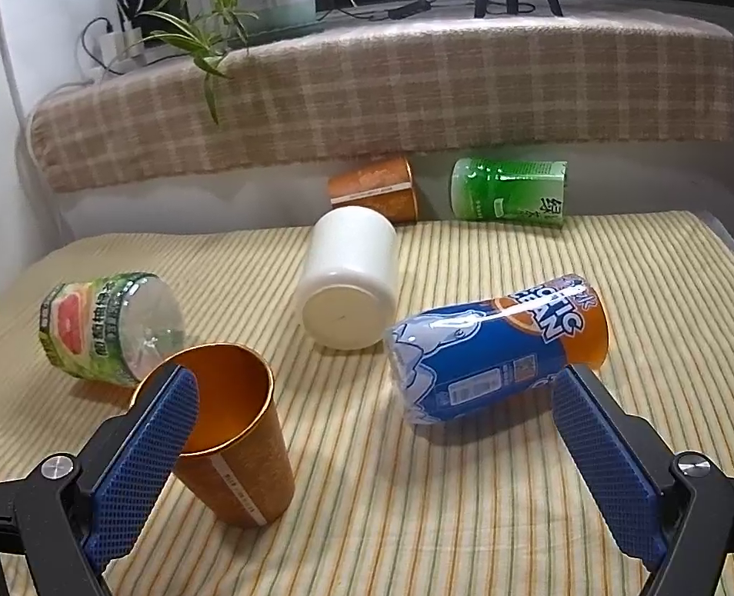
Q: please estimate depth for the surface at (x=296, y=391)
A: approx. 315 mm
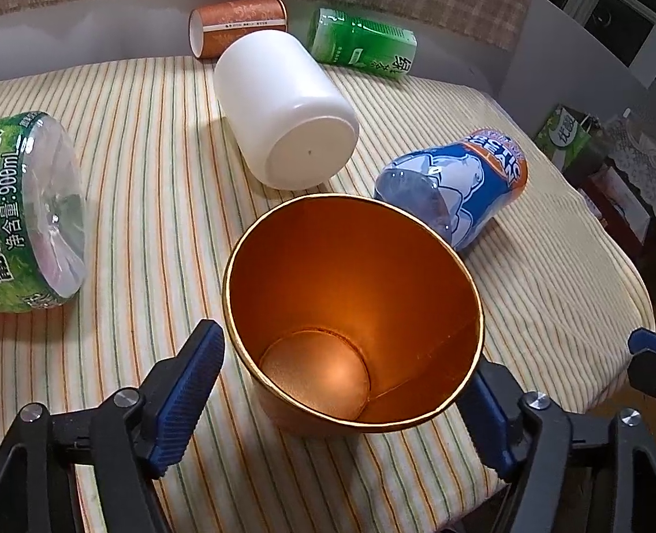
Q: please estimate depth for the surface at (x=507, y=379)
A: approx. 84 mm
